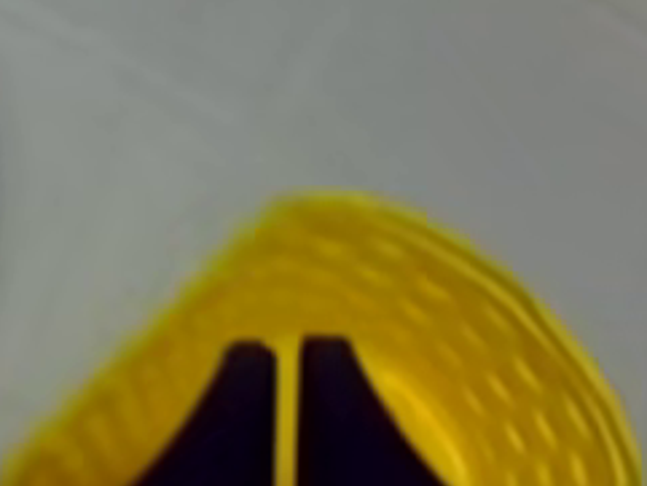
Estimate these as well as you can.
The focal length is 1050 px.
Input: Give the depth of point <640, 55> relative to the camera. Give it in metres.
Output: about 0.579 metres
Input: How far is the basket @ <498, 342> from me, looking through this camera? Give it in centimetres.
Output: about 41.7 centimetres
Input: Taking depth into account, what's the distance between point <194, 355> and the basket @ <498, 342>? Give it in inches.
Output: about 4.8 inches
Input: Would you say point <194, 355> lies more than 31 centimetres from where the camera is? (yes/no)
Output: yes
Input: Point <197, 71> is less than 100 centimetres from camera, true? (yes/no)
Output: yes
